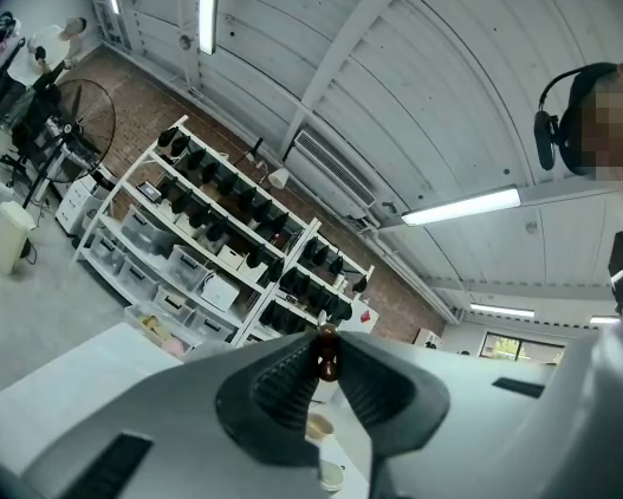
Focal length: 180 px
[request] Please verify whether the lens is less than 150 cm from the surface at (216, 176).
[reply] No
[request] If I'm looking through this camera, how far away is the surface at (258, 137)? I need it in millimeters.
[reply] Roughly 2845 mm
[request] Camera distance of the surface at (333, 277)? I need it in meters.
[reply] Roughly 2.456 m
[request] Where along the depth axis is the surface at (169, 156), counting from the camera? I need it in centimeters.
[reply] Roughly 178.7 cm
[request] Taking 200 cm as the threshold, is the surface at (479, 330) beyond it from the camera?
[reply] Yes
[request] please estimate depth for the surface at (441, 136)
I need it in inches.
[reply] Roughly 51.1 in
